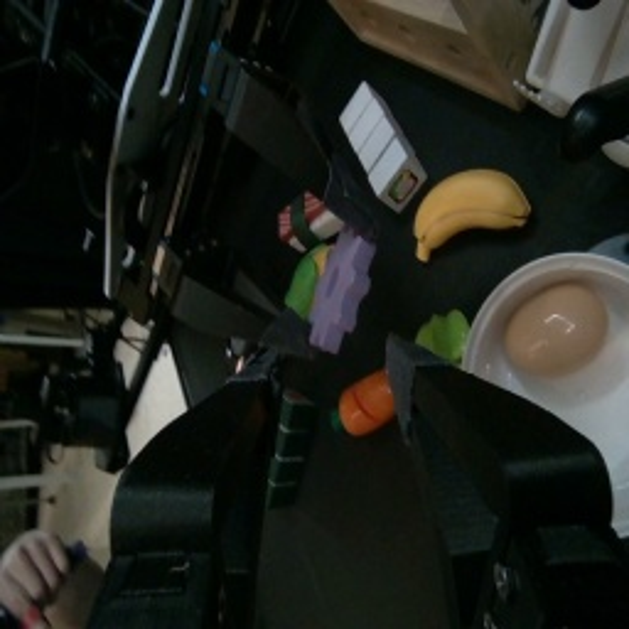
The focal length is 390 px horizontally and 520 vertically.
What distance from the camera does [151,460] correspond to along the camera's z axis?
0.079 m

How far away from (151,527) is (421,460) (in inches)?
3.07

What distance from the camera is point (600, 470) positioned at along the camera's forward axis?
7.1cm

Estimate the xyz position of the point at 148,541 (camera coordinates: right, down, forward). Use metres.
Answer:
(-0.030, 0.031, 0.070)

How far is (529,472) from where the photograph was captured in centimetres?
7.1

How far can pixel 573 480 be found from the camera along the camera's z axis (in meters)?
0.071

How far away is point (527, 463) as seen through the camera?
2.83 inches

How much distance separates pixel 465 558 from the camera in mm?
100

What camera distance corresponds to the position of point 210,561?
2.78 inches

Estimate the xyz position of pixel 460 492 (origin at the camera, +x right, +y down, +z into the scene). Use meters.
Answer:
(0.042, 0.038, 0.109)

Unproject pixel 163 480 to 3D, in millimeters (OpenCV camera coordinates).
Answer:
(-29, 24, 74)

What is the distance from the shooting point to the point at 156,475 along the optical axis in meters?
0.075

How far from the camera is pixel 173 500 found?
0.234 feet

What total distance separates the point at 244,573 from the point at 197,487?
0.126 ft
